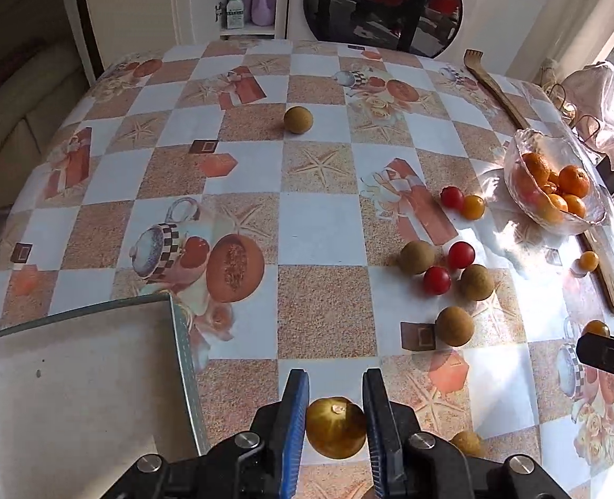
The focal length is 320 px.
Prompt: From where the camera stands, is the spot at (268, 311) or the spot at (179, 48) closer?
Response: the spot at (268, 311)

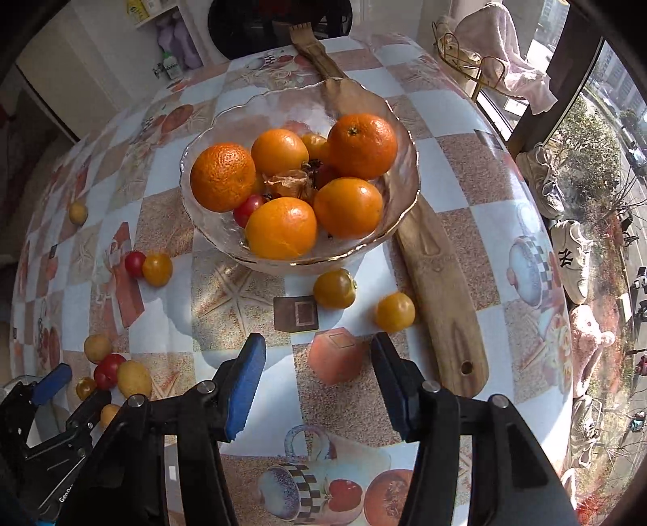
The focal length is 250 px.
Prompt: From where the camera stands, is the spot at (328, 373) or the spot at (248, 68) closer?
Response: the spot at (328, 373)

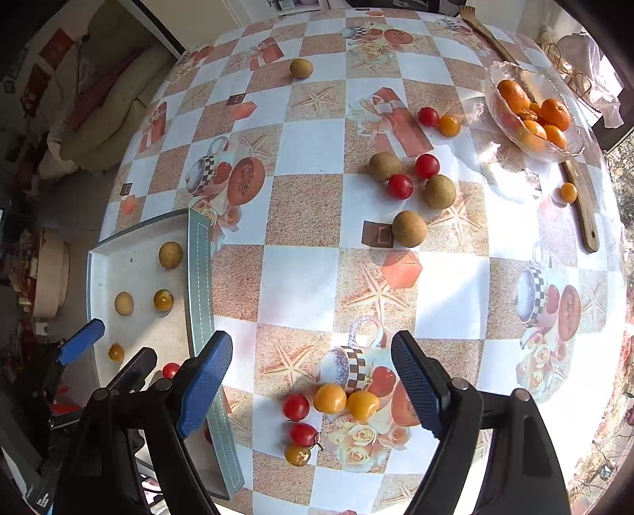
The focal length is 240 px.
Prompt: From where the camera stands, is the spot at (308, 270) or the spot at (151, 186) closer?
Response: the spot at (308, 270)

